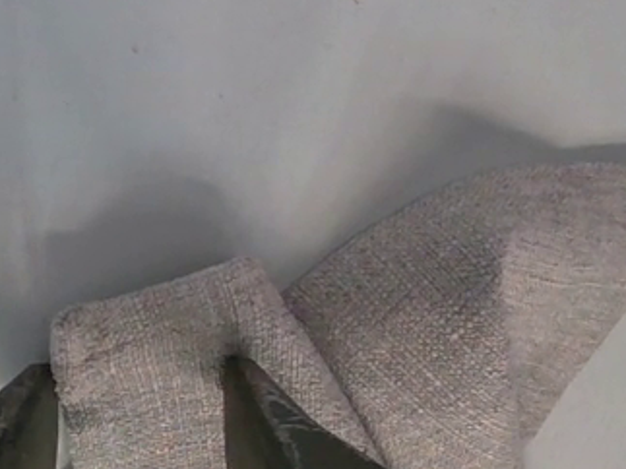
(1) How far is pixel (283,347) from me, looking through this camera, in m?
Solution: 0.148 metres
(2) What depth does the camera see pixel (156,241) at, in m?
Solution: 0.141 metres
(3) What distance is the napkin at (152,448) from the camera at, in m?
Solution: 0.151 metres
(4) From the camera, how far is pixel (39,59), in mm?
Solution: 117 millimetres
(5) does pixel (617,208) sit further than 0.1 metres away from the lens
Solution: Yes
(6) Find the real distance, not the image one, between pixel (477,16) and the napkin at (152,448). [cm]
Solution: 9.5 centimetres
